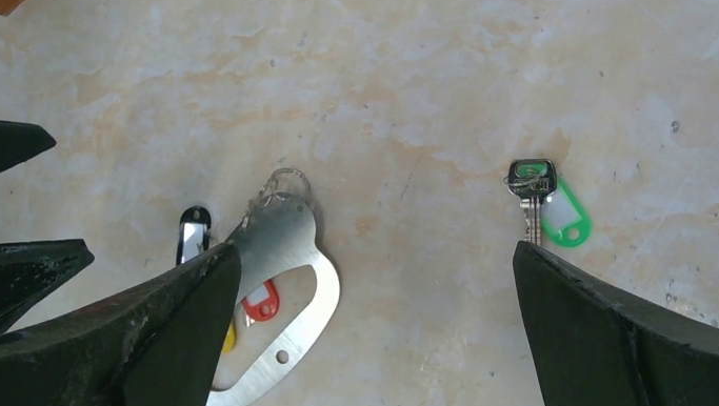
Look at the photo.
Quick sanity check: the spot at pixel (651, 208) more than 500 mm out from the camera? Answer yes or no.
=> no
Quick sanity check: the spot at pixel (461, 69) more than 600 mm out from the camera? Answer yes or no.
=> no
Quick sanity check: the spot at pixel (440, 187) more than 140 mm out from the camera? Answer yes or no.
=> yes
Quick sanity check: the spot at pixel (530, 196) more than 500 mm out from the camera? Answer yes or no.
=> no
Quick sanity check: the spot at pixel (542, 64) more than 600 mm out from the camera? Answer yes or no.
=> no
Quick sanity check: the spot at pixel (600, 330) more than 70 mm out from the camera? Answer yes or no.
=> yes
